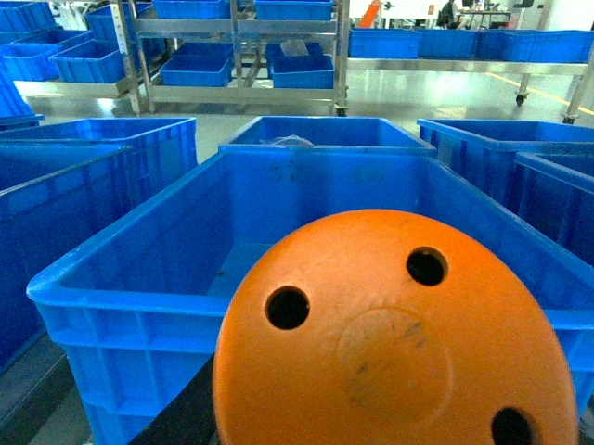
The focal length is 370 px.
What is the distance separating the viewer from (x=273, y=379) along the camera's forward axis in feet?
0.22

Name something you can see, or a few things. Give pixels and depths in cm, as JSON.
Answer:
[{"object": "orange cap", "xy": [390, 344], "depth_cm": 6.7}]

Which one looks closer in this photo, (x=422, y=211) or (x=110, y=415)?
(x=110, y=415)

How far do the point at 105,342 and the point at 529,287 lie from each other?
0.27m

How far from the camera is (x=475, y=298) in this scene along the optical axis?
7.1 centimetres

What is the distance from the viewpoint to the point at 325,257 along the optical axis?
7.8 centimetres

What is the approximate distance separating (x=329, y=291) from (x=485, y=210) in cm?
31.9

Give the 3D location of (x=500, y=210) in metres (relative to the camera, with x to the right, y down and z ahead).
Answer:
(0.172, -0.018, 0.327)

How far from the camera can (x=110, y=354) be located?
0.653ft

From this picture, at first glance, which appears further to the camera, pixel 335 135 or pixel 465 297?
pixel 335 135

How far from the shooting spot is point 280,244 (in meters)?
0.09

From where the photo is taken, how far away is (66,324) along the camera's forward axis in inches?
7.68

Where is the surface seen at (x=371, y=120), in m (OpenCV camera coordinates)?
(0.179, -0.295, 0.993)

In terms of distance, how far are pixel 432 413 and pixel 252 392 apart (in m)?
0.03

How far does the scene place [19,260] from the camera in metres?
0.37

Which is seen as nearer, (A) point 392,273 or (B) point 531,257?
(A) point 392,273

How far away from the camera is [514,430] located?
0.211 ft

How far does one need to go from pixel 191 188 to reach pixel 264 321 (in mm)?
359
